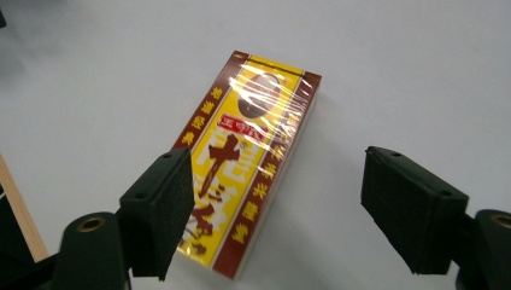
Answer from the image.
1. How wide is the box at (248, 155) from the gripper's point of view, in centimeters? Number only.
6.0
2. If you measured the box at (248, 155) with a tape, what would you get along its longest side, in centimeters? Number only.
12.0
